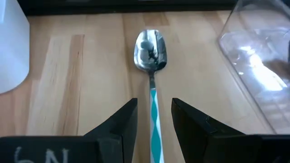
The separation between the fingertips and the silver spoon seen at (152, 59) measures 7.3 centimetres.
